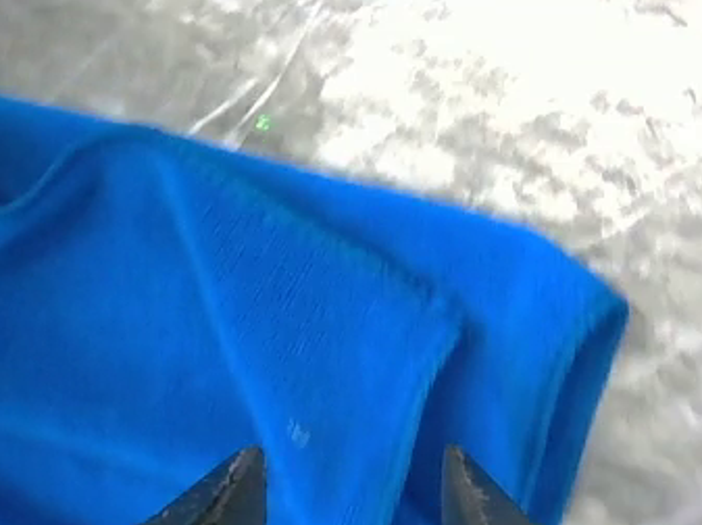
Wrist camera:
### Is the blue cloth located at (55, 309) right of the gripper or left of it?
Left, as far as I can tell.

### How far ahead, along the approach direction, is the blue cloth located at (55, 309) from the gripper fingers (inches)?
3.2 inches more.

